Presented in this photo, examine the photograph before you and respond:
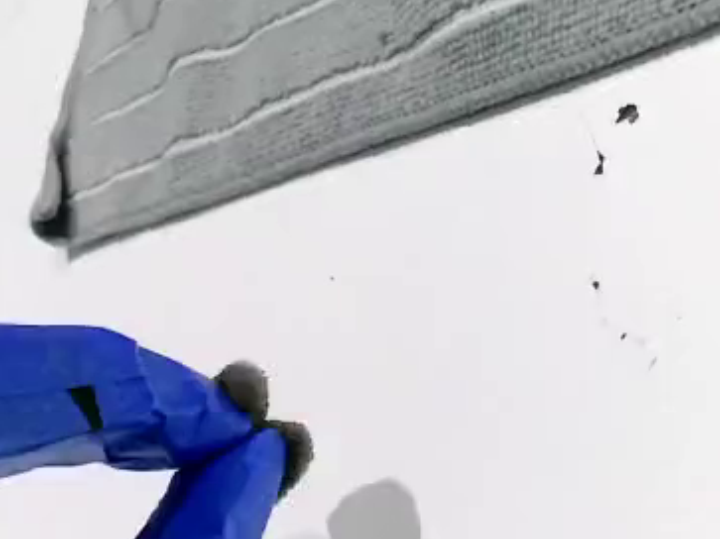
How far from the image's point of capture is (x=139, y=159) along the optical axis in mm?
266

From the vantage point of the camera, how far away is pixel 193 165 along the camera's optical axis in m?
0.243

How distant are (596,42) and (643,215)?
0.036m

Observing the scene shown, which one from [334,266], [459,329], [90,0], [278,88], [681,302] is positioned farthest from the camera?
[90,0]

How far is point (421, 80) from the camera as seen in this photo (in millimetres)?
188

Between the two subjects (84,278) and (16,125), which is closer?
(84,278)

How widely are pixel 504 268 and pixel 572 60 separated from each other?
3.9cm

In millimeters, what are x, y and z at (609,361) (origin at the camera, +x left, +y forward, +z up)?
(-37, 132, -14)

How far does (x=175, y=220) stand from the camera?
0.804 feet

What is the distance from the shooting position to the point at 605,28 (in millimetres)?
157

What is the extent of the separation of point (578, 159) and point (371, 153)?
0.053m

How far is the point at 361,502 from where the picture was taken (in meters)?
0.156

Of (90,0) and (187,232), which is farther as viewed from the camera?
(90,0)

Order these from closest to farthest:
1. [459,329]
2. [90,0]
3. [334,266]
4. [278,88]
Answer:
[459,329]
[334,266]
[278,88]
[90,0]

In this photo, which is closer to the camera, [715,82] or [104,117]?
[715,82]

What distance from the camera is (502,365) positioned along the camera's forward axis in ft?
0.478

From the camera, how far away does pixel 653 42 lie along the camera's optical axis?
0.149m

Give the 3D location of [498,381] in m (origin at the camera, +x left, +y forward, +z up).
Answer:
(-0.023, 0.145, -0.018)

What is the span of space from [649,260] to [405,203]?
0.057m

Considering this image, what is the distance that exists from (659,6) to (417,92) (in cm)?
5.2

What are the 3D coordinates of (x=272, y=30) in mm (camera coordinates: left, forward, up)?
(22, 234, 60)

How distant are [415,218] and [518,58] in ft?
0.113

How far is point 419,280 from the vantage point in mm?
167
